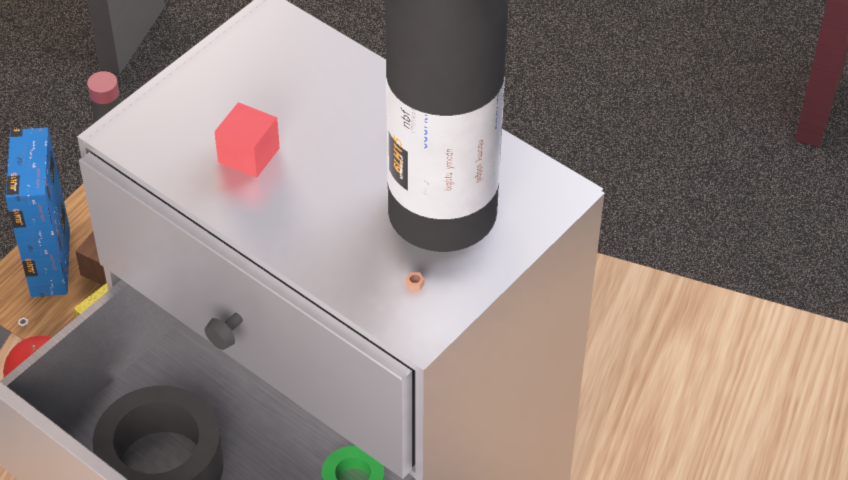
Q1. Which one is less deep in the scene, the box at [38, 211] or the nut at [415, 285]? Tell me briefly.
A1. The nut is the nearer one.

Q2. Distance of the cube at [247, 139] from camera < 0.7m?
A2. no

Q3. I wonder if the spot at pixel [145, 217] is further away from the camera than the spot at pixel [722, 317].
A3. no

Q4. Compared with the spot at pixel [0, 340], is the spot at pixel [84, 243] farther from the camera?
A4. no

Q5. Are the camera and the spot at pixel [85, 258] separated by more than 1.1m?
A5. yes

